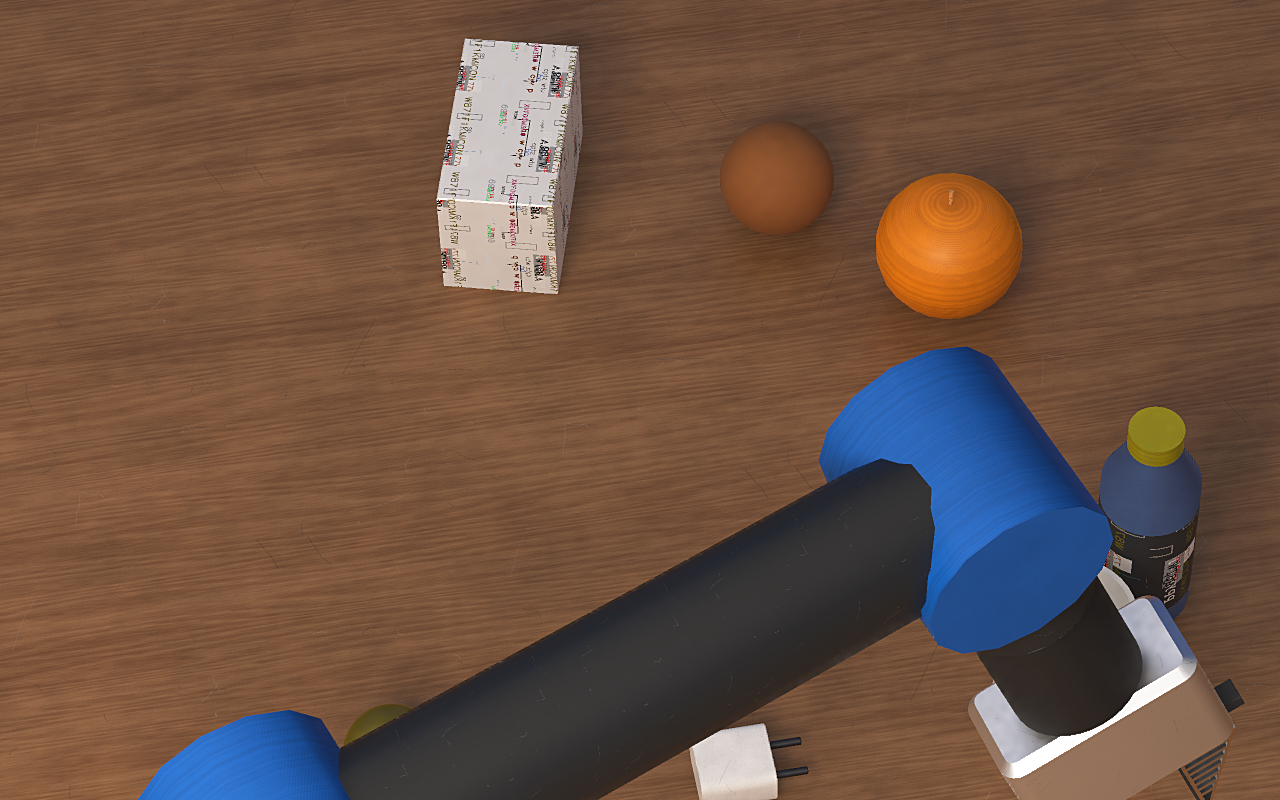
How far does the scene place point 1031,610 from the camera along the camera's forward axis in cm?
203.0

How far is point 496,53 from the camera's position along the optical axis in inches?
110.16

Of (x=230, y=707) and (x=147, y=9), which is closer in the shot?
(x=230, y=707)

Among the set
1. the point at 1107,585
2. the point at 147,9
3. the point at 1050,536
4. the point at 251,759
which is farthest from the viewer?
the point at 147,9

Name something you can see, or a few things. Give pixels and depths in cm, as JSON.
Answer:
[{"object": "ball", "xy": [776, 178], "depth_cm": 276.5}, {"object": "plug", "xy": [740, 764], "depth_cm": 256.6}]

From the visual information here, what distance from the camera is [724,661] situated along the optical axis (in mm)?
1938

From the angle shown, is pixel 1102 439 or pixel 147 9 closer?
pixel 1102 439

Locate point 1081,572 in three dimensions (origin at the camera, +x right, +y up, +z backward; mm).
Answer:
(186, -73, -2027)

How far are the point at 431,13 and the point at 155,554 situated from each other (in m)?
0.425

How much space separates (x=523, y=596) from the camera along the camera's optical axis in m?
2.664

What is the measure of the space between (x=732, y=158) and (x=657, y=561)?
0.839 ft

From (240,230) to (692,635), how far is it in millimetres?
947

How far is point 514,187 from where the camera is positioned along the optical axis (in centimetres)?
273.7

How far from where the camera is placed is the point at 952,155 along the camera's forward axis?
284.9 centimetres

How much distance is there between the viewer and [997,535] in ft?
6.468

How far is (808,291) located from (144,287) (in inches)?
15.21

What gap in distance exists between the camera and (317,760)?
1871 millimetres

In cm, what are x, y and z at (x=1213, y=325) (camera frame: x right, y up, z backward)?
(33.0, 4.3, -276.8)
